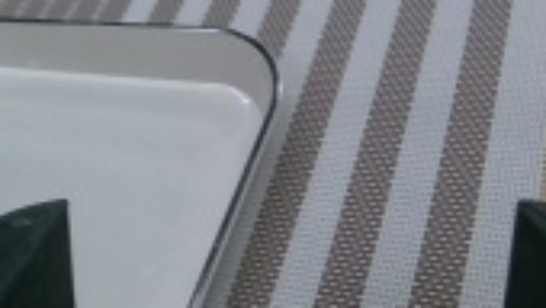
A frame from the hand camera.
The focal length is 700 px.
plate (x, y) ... (20, 184)
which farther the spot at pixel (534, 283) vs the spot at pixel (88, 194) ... The spot at pixel (88, 194)
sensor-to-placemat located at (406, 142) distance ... 0.198 m
